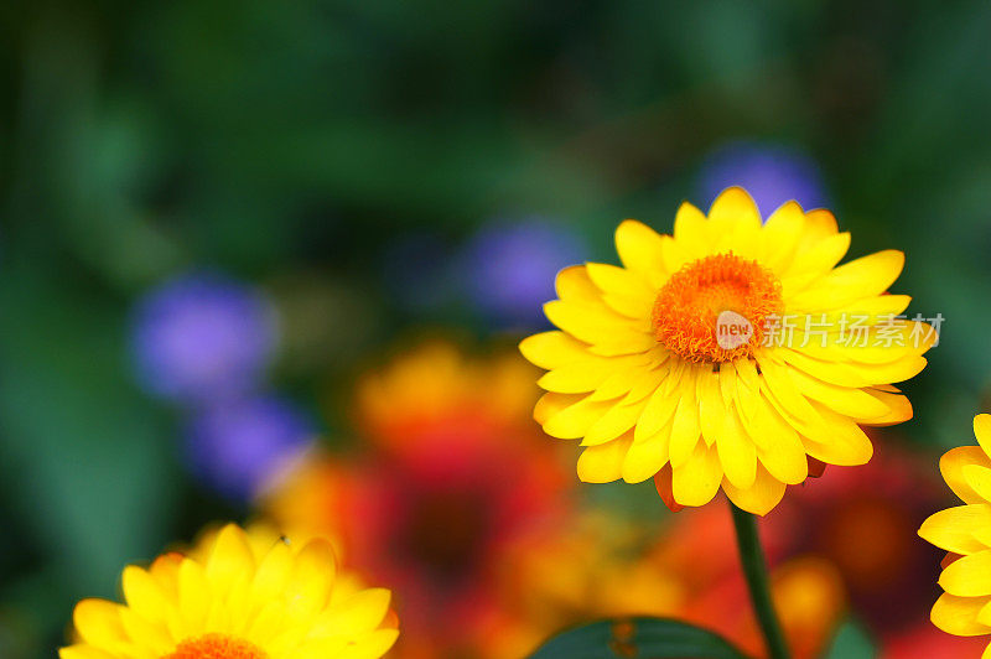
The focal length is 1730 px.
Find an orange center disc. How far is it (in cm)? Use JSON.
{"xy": [710, 306], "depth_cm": 23.2}
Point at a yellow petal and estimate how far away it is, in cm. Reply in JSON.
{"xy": [851, 283], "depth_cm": 23.2}
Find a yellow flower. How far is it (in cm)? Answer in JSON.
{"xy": [725, 352], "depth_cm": 23.3}
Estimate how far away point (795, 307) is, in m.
0.236
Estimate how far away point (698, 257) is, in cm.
24.2
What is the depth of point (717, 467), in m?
0.217
